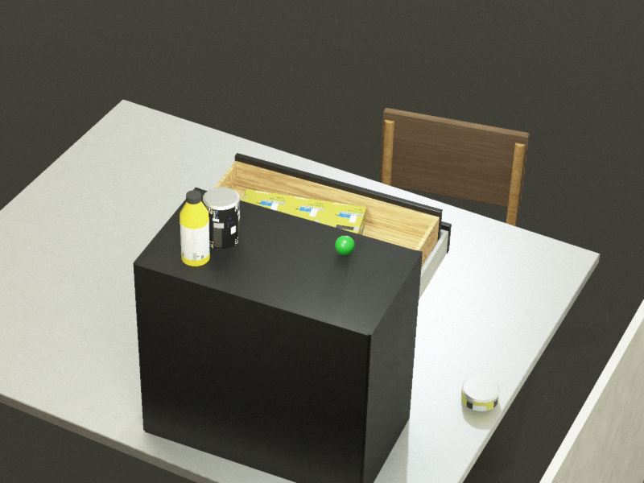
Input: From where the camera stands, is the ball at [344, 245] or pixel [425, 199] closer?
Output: The ball at [344, 245].
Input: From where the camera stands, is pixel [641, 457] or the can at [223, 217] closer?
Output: The can at [223, 217].
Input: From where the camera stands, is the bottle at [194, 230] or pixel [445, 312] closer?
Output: The bottle at [194, 230].
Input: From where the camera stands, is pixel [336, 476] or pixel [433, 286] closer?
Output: Pixel [336, 476].
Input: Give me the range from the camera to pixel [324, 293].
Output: About 3.33 m.
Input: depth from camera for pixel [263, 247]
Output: About 3.44 m.
